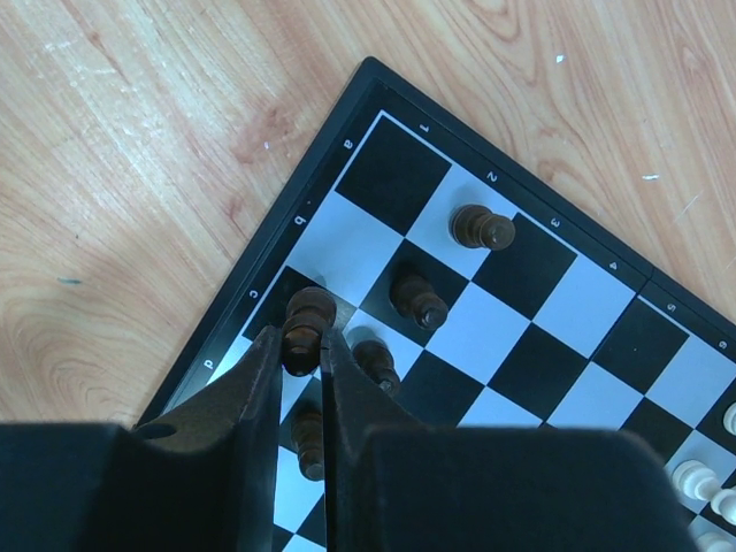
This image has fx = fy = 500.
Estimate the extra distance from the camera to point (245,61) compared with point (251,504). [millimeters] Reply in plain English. 100 millimetres behind.
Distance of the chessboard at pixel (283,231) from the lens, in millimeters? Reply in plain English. 176 millimetres from the camera.
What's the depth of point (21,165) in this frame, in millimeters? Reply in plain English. 169 millimetres.
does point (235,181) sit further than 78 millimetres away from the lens Yes
